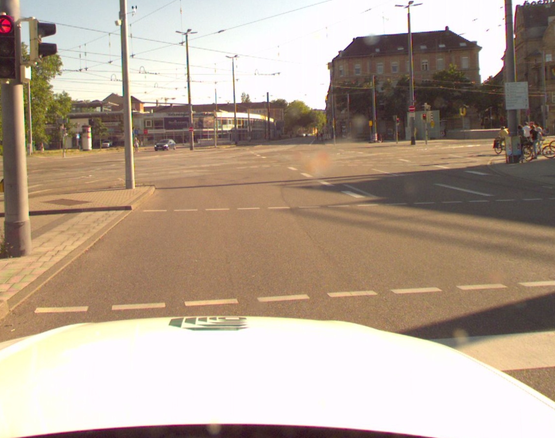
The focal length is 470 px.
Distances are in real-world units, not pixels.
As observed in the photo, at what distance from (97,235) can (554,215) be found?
28.0 feet

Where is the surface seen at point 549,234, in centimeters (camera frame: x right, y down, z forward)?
(408, 16, 818)

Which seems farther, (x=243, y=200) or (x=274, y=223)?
(x=243, y=200)

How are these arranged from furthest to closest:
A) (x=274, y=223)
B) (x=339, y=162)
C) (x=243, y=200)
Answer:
(x=339, y=162), (x=243, y=200), (x=274, y=223)

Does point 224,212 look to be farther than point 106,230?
Yes

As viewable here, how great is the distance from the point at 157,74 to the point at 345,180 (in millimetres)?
14716

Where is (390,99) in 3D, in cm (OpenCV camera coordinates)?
(1857, -1992, 8128)

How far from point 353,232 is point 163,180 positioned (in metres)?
10.6

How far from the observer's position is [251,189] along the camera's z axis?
14.3m

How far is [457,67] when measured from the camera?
263ft

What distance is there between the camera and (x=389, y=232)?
8.16m

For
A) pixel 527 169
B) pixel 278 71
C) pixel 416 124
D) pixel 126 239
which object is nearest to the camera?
pixel 126 239

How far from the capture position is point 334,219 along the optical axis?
9.30 m

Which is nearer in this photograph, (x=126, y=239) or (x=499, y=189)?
(x=126, y=239)

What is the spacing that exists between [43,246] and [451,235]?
6.15m

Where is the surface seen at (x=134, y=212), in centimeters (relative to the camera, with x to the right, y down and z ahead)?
(-300, -11, 965)

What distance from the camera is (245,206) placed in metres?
10.9

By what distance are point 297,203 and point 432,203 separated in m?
3.05

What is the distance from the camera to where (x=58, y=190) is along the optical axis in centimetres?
1421

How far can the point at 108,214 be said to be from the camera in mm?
9360

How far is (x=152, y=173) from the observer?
20.4m

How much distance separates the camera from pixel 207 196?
41.4 ft

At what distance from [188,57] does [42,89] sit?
2738cm
